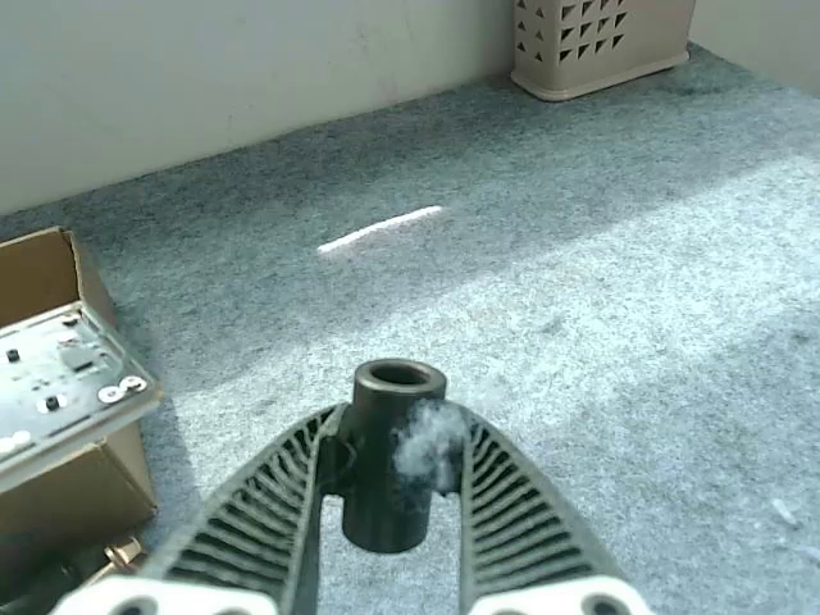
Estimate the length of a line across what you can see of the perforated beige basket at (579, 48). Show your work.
Real size ≈ 14.0 cm
Edges: (515, 50), (686, 50)
Size in pixels = 686 − 515 = 171 px
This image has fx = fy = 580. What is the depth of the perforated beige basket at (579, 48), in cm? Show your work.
Depth = focal length × real size ÷ size in pixels = 580 × 14.0 ÷ 171 = 47.5 cm
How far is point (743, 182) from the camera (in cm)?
36.1
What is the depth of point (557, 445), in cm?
24.1
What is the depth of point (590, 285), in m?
0.308
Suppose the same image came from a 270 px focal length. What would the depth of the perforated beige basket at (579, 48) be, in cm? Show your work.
Depth = focal length × real size ÷ size in pixels = 270 × 14.0 ÷ 171 = 22.1 cm
